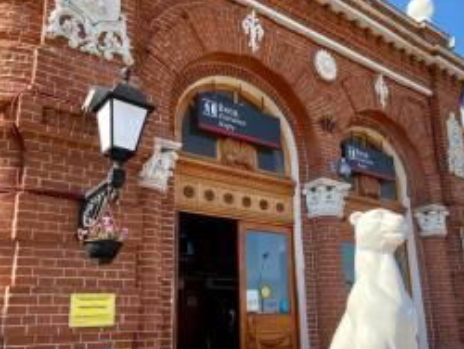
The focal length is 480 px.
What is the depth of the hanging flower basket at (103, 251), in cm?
464.5
